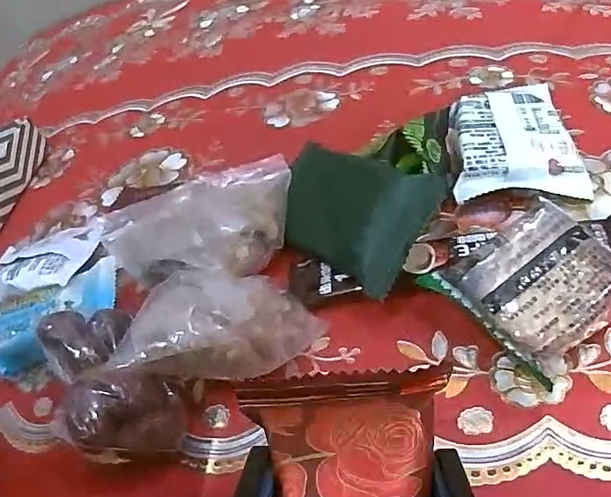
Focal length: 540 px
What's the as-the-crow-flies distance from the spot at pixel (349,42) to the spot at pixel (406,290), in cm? 23.1 cm.
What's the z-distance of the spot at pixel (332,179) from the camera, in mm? 236 mm.
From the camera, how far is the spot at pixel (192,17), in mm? 510 mm.
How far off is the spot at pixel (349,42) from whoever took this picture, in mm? 378 mm.
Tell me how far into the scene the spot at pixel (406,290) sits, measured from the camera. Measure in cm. 22.1 cm.
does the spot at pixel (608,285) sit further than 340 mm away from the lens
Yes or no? No.
